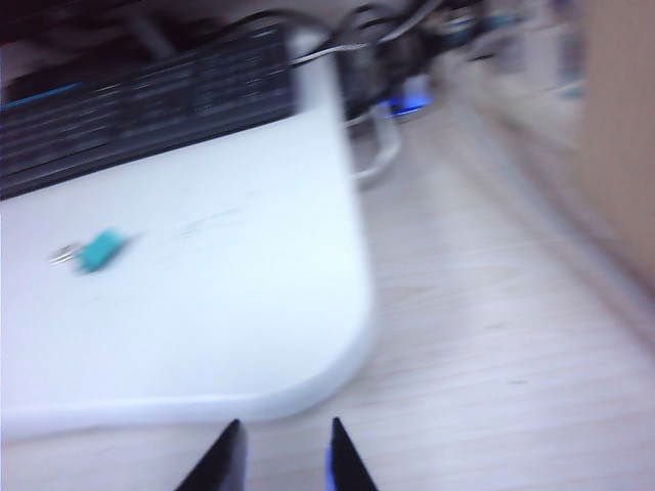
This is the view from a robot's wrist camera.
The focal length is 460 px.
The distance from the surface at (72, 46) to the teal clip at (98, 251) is 36 cm.
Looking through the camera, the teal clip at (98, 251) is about 27 cm away.
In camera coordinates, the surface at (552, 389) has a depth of 22 cm.
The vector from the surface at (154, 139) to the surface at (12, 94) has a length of 25 cm.
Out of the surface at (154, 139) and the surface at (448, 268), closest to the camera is the surface at (448, 268).
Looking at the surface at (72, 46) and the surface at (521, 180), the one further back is the surface at (72, 46).
